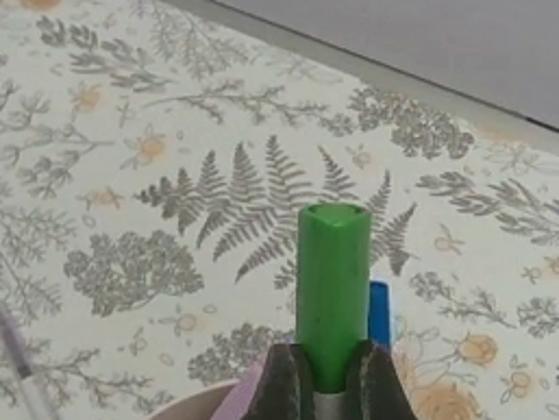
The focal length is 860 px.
Distance from camera: which is greater, the spot at pixel (72, 292) or the spot at pixel (235, 7)? -> the spot at pixel (235, 7)
Distance from camera: which is greater, the spot at pixel (281, 153) or the spot at pixel (353, 262)? -> the spot at pixel (281, 153)
Distance from camera: which is greater, the spot at pixel (370, 401) or the spot at pixel (377, 55)? -> the spot at pixel (377, 55)
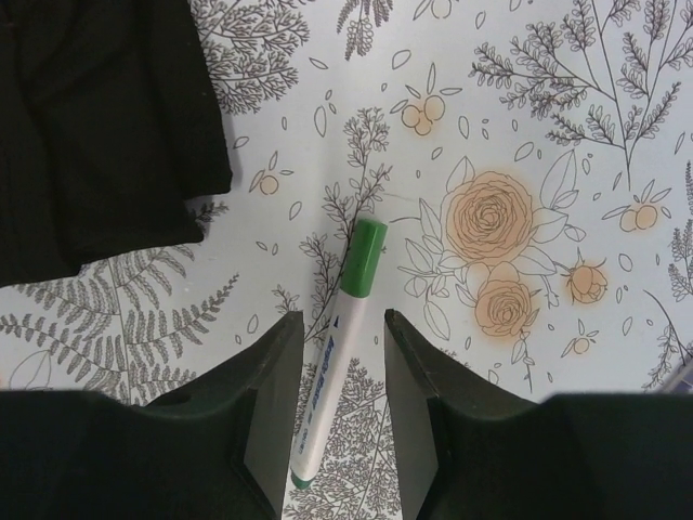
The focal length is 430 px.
Distance from camera: which is greater, the spot at pixel (301, 31) or the spot at pixel (489, 369)? -> the spot at pixel (489, 369)
Distance from camera: which is greater, the spot at pixel (403, 128) or the spot at pixel (345, 452)? -> the spot at pixel (345, 452)
